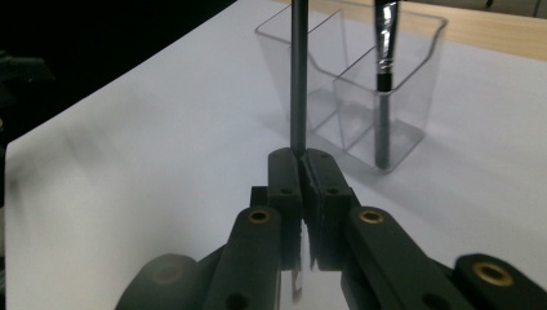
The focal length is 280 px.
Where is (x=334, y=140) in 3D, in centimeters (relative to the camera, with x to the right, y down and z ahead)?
(5.5, -1.3, 24.8)

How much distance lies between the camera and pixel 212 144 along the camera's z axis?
0.31 meters

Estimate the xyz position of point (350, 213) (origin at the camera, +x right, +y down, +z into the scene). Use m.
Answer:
(0.020, 0.015, 0.073)

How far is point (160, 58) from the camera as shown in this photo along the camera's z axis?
48.5 centimetres

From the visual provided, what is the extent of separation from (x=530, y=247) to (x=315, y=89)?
0.17 metres

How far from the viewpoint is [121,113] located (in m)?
0.41

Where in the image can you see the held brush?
(297, 78)

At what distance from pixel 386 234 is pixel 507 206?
177mm

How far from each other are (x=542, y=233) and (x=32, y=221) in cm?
45.7

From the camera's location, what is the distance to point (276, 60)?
0.23m

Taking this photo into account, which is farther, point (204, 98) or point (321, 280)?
point (204, 98)

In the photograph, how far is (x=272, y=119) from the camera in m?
0.30

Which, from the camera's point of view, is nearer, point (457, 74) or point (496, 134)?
point (496, 134)

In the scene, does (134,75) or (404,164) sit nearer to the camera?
(404,164)

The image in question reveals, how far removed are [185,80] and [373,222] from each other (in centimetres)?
39.8

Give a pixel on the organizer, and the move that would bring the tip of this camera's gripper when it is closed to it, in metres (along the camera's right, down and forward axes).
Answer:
[413,78], offset (0.076, -0.054, 0.056)

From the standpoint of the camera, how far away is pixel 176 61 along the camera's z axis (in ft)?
1.52

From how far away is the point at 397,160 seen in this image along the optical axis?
0.22m

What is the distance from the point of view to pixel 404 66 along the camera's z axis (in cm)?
20.3
